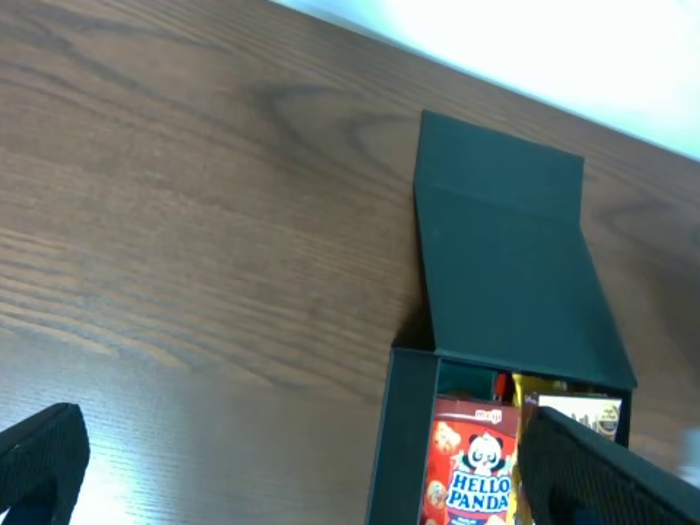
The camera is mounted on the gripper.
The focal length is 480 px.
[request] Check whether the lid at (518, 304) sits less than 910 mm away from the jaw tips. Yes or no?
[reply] Yes.
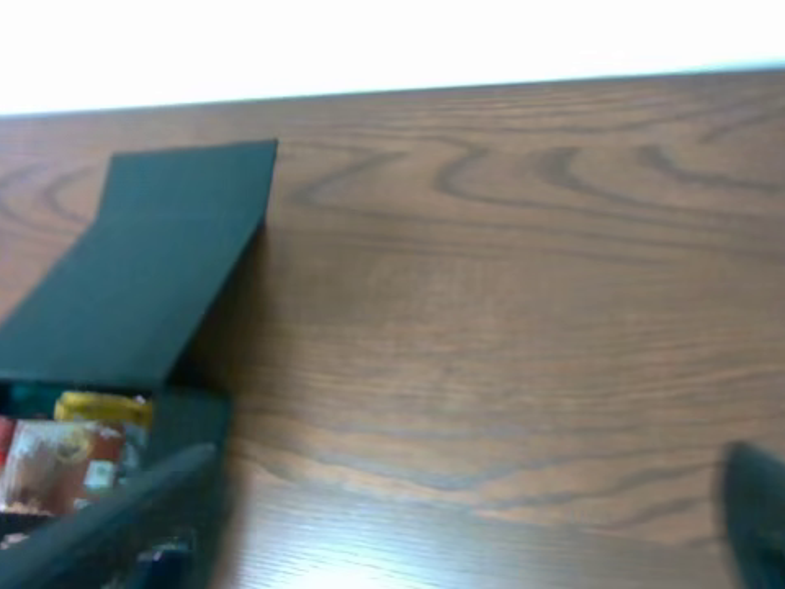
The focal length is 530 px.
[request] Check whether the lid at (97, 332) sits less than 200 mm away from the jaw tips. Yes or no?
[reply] No.
